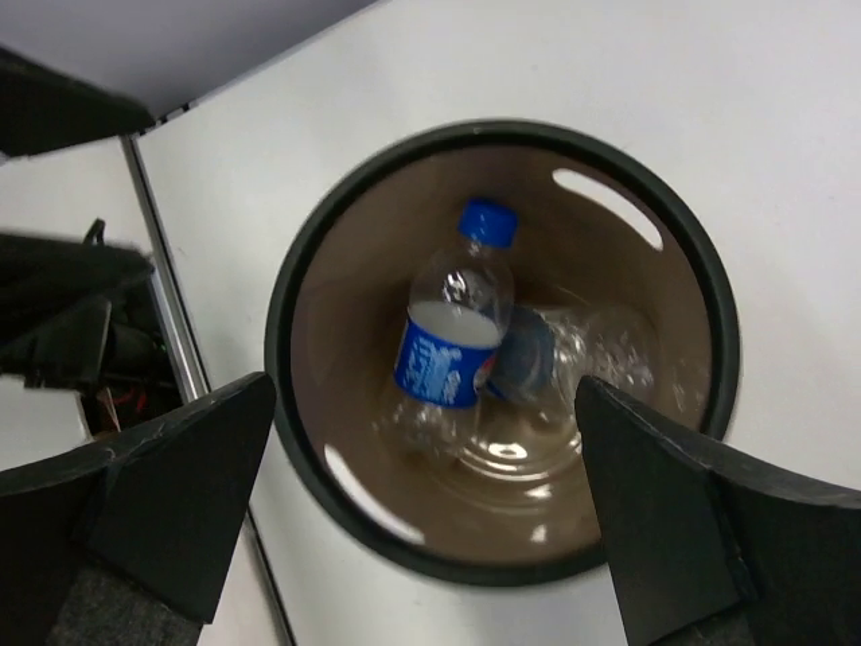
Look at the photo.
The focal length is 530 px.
Input: Turning the photo upside down by spinning it 180 degrees, on which side would the bin at x=608, y=234 appear, right or left?
Output: left
Input: If the picture stays fixed, which way must the frame move to put the bin at x=608, y=234 in the centre, right or left?
Output: right
